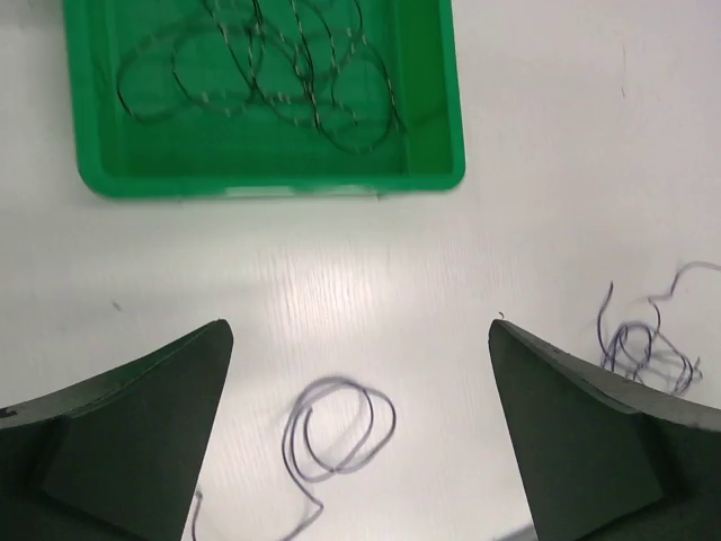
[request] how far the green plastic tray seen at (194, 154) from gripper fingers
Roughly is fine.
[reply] Roughly 22 cm.
